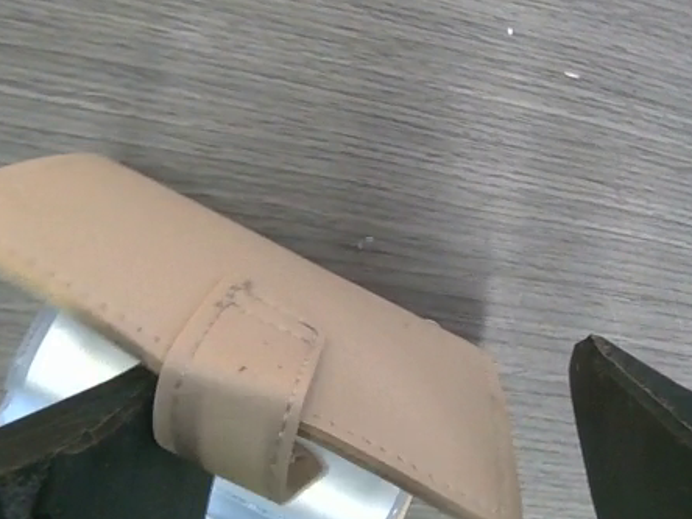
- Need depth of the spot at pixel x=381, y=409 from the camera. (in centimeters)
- 11.4 centimeters.
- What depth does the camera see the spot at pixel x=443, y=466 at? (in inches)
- 4.3 inches.
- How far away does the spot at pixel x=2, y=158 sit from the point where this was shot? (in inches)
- 7.0 inches.
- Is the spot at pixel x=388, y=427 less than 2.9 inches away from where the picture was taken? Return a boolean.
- False
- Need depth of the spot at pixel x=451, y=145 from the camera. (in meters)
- 0.186 meters.
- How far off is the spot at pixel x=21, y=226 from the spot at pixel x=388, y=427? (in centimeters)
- 7.0 centimeters.
